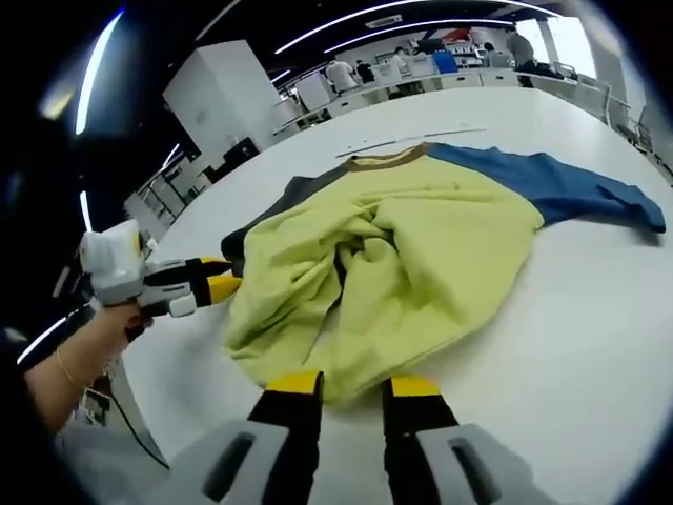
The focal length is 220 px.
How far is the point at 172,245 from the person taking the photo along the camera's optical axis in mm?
694

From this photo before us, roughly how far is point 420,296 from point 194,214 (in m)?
1.150

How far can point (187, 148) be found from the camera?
229.2 cm

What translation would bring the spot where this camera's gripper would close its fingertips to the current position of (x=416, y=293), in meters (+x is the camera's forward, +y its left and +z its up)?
(0.002, -0.030, 0.041)

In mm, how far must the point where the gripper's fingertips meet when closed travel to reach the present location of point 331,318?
46

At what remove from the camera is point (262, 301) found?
0.149 meters

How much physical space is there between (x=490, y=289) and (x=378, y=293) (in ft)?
0.232

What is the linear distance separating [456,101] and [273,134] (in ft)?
7.984

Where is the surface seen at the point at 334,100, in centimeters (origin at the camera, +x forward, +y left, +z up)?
(181.9, 14.7, 177.6)

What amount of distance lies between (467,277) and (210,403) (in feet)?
0.778

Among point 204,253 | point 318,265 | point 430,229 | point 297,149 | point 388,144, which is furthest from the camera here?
point 297,149

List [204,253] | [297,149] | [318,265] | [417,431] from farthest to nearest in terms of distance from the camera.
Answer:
[297,149] > [204,253] > [318,265] > [417,431]

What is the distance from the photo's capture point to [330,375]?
0.375 feet

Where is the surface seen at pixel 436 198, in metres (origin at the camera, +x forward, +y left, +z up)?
(0.180, -0.079, 0.064)

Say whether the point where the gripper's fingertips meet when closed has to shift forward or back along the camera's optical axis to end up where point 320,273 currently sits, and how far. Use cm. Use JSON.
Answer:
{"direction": "forward", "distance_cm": 3.5}

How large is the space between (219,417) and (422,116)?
25.12 inches

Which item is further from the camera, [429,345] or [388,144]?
[388,144]

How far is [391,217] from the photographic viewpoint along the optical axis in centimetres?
15.4

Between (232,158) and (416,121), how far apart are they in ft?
8.404

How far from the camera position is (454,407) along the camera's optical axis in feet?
0.295

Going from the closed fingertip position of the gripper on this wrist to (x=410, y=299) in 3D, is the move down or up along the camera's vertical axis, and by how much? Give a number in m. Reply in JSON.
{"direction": "up", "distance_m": 0.037}

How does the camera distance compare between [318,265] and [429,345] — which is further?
[318,265]

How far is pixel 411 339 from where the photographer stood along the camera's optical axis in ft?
0.344

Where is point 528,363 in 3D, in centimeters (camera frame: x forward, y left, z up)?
(8.3, -9.8, -5.1)

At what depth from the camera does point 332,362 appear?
0.401ft

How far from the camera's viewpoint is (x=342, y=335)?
5.09 inches
